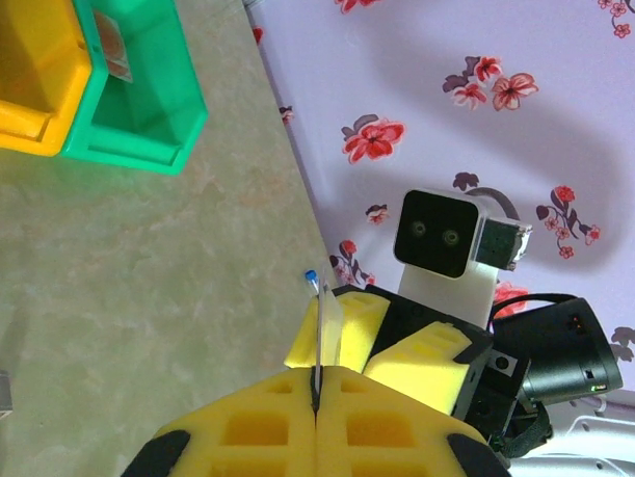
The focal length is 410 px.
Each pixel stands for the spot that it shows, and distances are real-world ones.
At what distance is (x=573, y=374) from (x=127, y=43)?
46.4 centimetres

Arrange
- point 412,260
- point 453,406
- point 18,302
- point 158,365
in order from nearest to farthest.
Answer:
point 453,406 → point 412,260 → point 18,302 → point 158,365

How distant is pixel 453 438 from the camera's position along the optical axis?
0.199ft

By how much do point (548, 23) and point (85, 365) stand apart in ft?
2.518

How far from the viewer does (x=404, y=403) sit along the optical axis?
2.83 inches

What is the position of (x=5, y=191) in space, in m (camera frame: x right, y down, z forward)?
(-0.209, -0.031, 0.268)

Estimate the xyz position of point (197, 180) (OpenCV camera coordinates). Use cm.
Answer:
(-13.7, -6.7, 46.4)

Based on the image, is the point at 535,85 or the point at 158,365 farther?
the point at 535,85

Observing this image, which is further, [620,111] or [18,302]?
[620,111]

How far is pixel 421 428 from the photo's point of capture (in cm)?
6.4

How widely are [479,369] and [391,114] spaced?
2.105 feet

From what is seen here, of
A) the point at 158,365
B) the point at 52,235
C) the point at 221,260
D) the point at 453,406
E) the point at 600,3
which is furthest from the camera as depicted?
the point at 600,3

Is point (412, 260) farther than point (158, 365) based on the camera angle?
No

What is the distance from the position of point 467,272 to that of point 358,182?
1.901 ft

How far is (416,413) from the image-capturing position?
6.9 cm

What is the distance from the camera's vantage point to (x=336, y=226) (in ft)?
2.619

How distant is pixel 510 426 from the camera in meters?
0.291

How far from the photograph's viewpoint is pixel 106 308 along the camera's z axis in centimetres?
30.9

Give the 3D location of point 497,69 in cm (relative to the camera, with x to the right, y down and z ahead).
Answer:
(29.7, -28.0, 67.3)

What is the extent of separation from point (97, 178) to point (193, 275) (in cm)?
12.8

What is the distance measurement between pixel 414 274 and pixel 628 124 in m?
0.605

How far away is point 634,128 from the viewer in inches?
24.33

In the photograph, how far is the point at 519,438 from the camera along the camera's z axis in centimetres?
29.1
